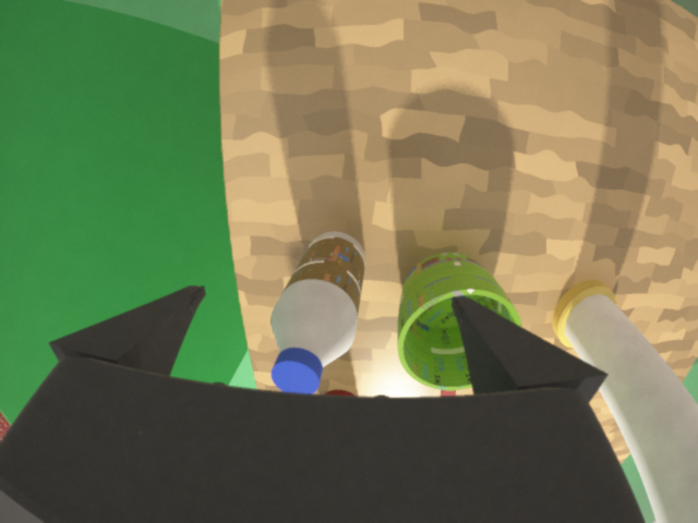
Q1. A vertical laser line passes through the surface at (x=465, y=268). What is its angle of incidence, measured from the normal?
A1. 86°

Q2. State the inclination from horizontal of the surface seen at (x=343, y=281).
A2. 90°

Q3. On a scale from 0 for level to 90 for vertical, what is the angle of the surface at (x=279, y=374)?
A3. 0°

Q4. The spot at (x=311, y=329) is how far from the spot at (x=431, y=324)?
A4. 0.20 m

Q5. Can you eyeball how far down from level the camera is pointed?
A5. 65°

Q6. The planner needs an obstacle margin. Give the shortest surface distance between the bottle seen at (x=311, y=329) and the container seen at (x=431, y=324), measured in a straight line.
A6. 0.04 m

